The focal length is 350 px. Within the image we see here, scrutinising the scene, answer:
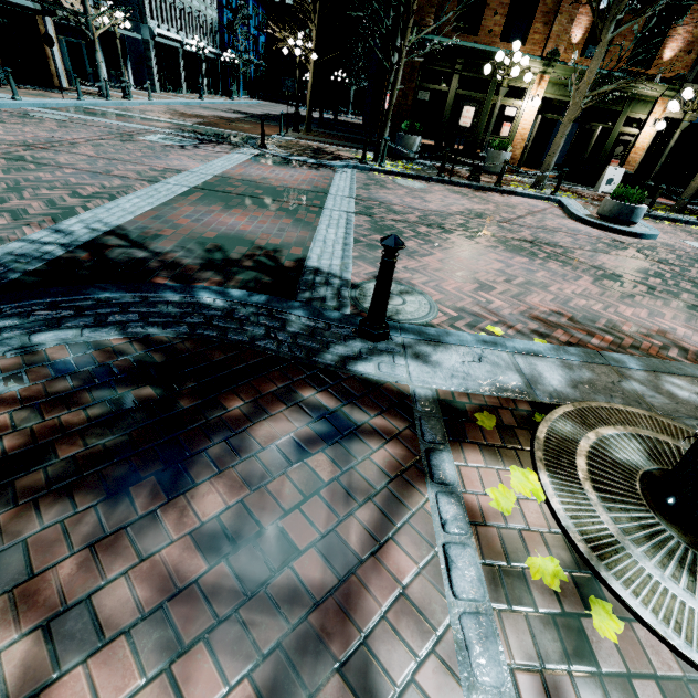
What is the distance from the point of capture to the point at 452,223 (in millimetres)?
7462

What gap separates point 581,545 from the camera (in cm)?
178

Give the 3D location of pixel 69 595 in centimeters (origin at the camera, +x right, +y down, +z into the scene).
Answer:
(-105, 93, 133)

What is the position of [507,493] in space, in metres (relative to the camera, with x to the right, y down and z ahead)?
(0.89, 0.81, 1.97)

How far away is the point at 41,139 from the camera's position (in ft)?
27.1

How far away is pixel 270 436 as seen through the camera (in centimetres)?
207

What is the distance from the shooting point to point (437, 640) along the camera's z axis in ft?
4.61

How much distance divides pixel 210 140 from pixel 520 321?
12.2 metres

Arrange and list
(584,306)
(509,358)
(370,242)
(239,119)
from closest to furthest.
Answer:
(509,358)
(584,306)
(370,242)
(239,119)

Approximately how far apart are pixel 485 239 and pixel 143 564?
279 inches

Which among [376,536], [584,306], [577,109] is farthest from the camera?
[577,109]

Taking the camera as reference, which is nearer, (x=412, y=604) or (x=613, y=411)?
(x=412, y=604)

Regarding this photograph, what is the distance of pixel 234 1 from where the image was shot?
37849 mm

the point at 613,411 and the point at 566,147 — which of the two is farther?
the point at 566,147

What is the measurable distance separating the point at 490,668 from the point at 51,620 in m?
1.63

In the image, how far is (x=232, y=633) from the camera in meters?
1.32

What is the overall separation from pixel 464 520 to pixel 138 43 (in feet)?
115

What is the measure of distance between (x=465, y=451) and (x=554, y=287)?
4.08 metres

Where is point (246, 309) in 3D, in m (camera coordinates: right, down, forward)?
(-0.96, -0.37, 3.34)

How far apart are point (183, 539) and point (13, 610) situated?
0.57 metres

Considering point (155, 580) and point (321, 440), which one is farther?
point (321, 440)

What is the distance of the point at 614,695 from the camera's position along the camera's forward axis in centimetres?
134

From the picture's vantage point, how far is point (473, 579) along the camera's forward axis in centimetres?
158
